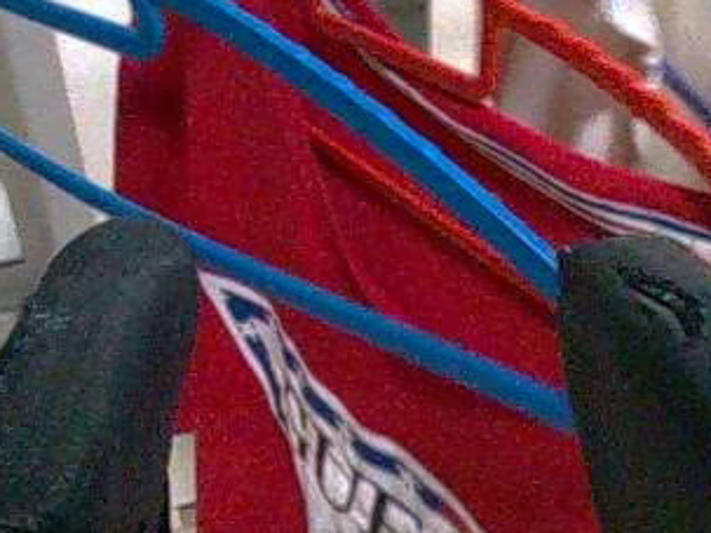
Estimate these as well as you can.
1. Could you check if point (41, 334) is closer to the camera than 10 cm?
Yes
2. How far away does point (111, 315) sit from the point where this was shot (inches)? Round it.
It's about 3 in away.
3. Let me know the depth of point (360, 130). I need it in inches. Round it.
It's about 7 in away.
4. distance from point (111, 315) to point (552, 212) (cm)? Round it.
Just about 17 cm.
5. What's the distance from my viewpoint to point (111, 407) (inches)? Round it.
Close to 3 in.
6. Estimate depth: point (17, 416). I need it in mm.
Roughly 67 mm from the viewpoint.
